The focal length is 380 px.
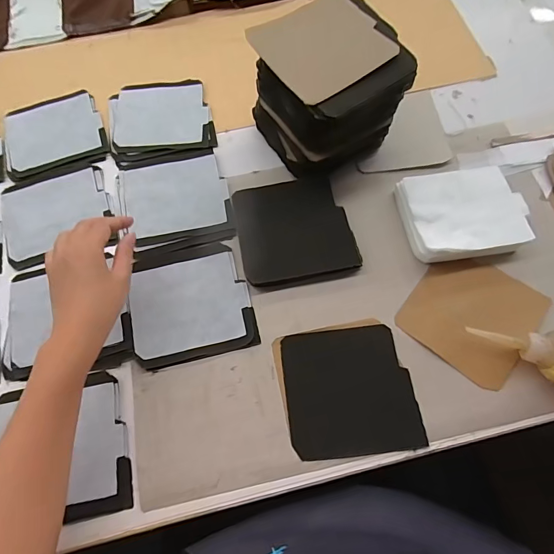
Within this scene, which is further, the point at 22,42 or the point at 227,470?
the point at 22,42

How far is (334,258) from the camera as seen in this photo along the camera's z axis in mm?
465

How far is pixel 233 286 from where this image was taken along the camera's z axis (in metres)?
0.459

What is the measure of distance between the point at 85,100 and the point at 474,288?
598 mm

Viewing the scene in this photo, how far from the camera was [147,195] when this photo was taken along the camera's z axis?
502 mm

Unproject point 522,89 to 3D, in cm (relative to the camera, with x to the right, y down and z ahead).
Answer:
(35.2, -26.9, 54.9)

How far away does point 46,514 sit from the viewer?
0.317 m

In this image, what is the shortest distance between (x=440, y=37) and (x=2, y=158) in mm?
691

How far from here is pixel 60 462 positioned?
13.13 inches

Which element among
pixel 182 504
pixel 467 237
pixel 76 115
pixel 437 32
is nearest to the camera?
pixel 182 504

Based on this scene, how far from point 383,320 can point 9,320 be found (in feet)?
1.450

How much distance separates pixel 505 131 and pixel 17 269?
2.213 feet

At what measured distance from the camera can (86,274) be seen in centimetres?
34.2

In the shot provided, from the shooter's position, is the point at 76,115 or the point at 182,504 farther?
the point at 76,115

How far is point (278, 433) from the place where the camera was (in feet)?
1.333

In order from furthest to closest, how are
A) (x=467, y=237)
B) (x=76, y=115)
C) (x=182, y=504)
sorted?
(x=76, y=115) → (x=467, y=237) → (x=182, y=504)

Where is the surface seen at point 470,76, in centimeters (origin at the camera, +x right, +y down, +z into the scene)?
(28.6, -29.8, 56.4)

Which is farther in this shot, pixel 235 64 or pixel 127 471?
pixel 235 64

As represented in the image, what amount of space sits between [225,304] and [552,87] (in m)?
0.555

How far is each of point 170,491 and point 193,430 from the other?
59mm

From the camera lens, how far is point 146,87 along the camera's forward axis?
56.7cm

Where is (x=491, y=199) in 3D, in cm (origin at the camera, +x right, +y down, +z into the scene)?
(25.7, -9.4, 46.4)

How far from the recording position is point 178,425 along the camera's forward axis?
41.1 centimetres
